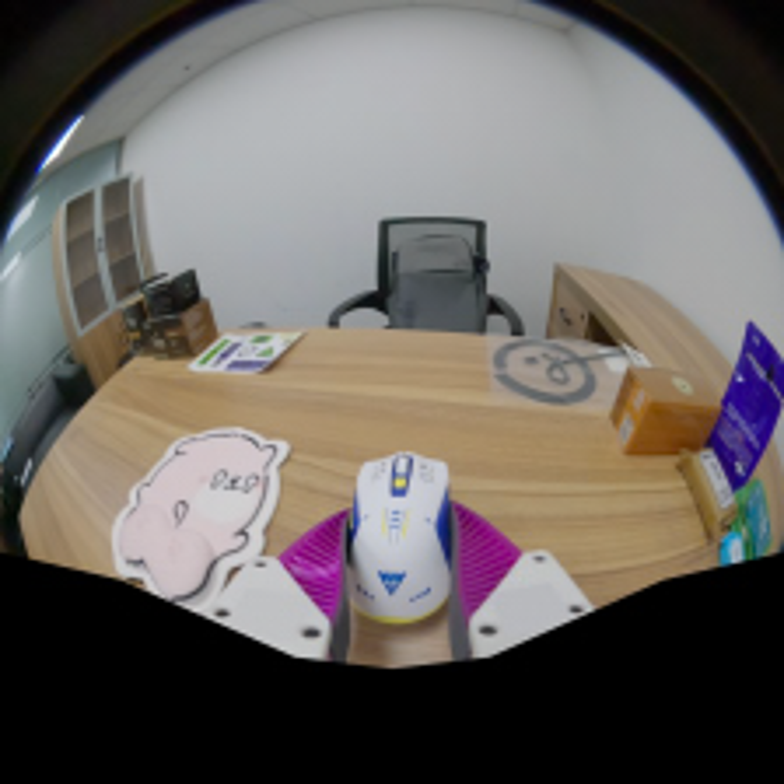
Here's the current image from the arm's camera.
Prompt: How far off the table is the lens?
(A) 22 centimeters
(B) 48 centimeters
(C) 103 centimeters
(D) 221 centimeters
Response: (A) 22 centimeters

